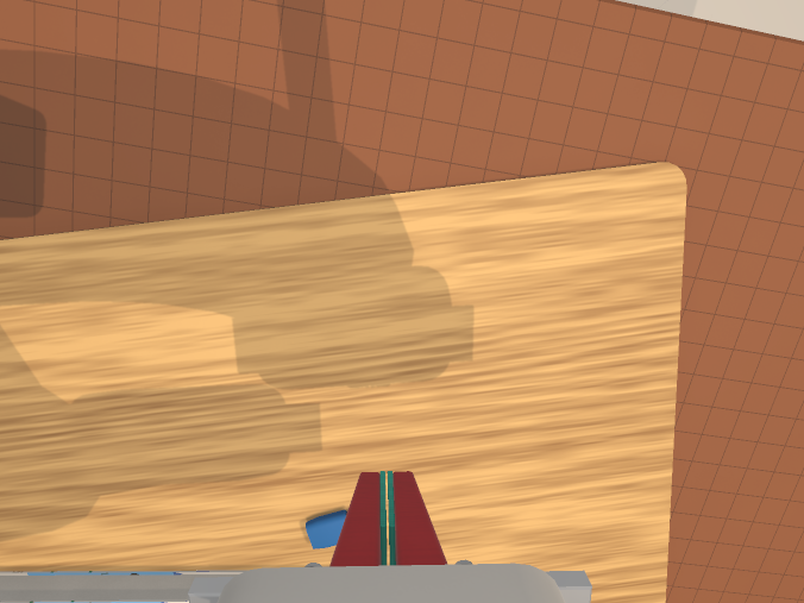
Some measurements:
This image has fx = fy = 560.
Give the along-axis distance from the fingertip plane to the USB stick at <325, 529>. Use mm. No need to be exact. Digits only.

57

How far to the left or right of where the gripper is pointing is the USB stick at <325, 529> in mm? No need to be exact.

left: 27

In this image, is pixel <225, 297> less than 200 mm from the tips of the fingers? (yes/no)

yes

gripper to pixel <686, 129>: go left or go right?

right

